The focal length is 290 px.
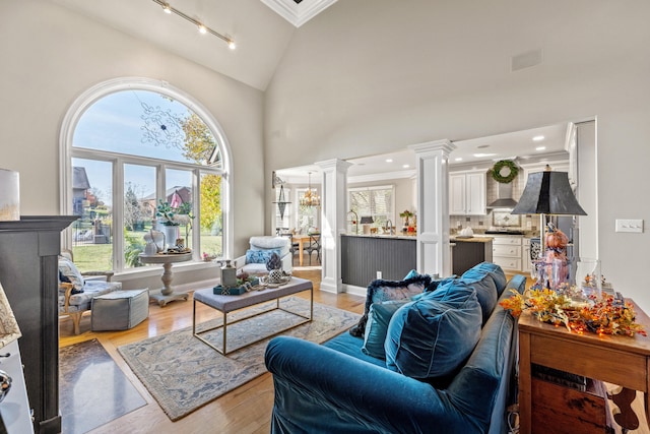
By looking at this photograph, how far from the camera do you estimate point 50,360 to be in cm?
159

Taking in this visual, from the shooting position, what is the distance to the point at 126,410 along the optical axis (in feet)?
6.38

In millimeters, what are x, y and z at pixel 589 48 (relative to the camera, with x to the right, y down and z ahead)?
(2665, -1698, 2900)

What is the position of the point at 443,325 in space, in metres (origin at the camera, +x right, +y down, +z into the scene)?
(0.44, 0.41, 1.08)

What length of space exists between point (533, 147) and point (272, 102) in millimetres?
4854

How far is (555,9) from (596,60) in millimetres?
705

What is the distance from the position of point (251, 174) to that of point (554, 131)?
16.0 feet

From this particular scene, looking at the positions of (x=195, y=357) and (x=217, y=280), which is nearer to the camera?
(x=195, y=357)

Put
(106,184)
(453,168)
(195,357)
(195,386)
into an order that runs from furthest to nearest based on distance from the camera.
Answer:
(453,168), (106,184), (195,357), (195,386)

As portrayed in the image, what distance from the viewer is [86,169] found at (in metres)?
3.98

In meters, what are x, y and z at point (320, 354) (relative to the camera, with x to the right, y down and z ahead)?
(-0.02, 0.61, 1.28)

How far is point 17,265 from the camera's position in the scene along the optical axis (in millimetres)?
1461

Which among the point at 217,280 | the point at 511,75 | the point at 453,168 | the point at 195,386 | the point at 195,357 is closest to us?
the point at 195,386

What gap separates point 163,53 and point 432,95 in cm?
417

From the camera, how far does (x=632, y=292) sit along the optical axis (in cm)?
276

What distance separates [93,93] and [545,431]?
18.4ft

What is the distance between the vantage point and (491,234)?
21.0 ft

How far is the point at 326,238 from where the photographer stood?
16.5 feet

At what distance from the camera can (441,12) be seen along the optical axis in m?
3.71

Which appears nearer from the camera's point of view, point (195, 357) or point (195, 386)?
point (195, 386)

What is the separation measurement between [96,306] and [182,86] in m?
3.53

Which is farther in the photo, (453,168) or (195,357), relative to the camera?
(453,168)

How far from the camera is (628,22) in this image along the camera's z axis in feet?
9.00
